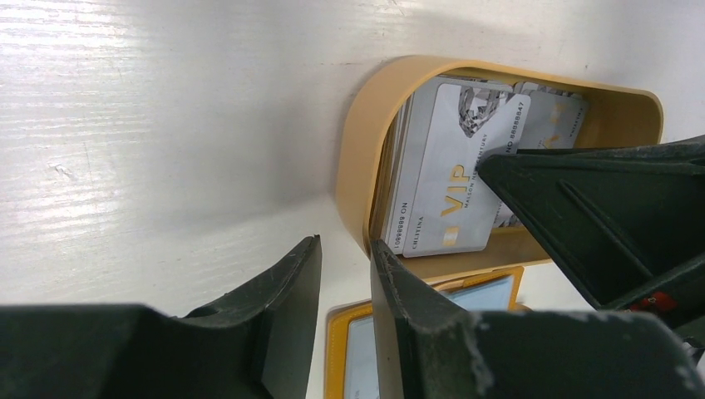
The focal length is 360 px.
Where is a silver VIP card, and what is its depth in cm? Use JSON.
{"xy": [478, 118], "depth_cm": 16.9}
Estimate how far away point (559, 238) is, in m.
0.162
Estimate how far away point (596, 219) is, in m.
0.154
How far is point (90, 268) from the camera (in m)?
0.151
